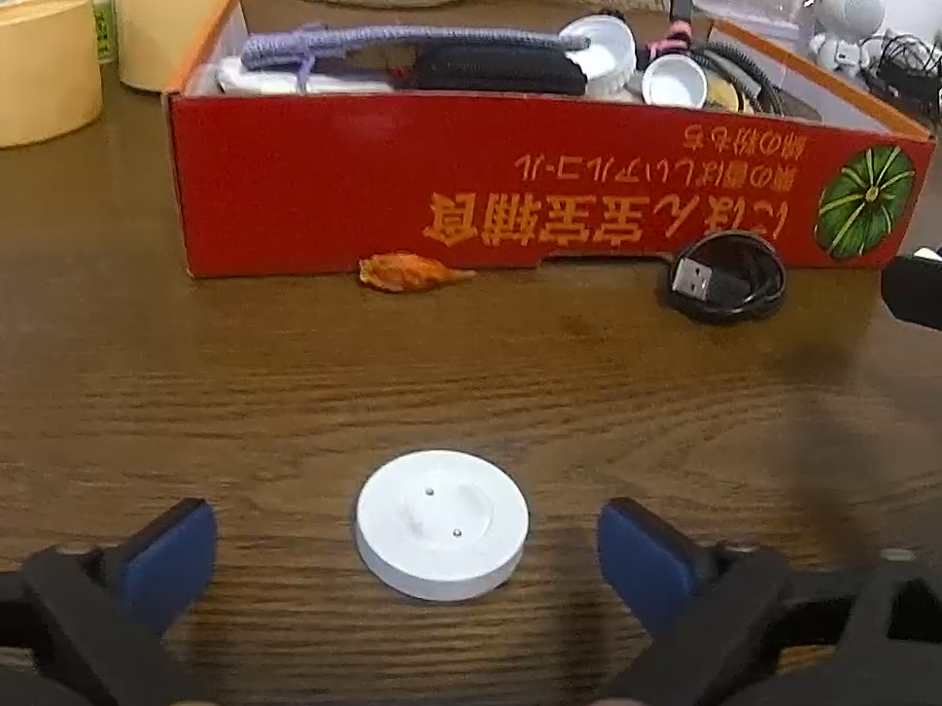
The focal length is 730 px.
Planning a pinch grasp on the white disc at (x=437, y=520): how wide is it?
Roughly 0.040 meters.
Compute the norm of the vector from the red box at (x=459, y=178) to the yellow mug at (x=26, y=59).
Best guess: 0.275 meters.
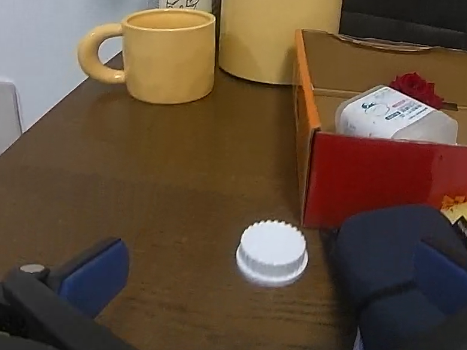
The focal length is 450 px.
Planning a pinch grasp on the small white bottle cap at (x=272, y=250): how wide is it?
Roughly 0.039 meters.
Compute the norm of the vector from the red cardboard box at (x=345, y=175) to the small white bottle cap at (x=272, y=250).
Best guess: 0.062 meters.
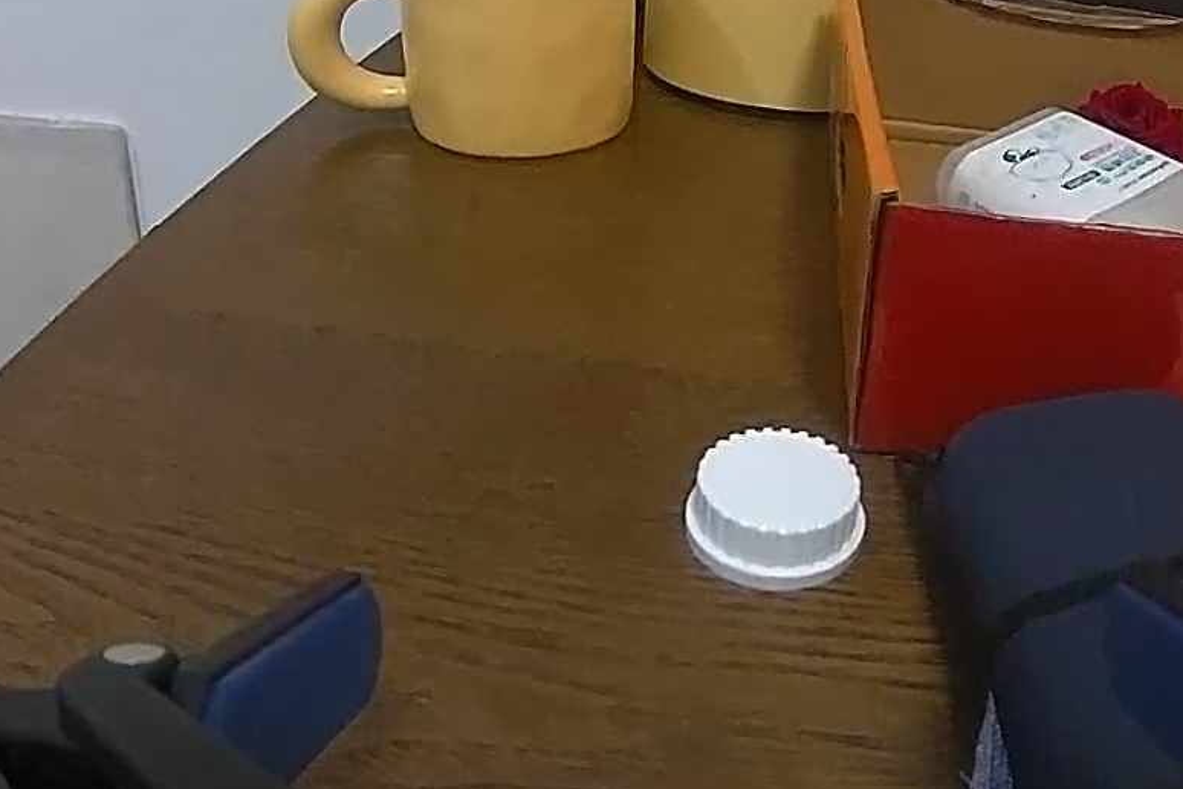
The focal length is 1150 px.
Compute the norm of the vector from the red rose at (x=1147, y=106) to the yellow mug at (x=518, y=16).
Best guess: 0.249 meters.
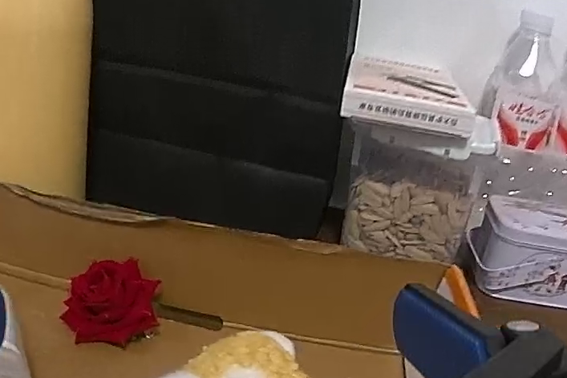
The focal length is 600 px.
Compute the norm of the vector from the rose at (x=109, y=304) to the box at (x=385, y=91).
Best guess: 0.238 meters.
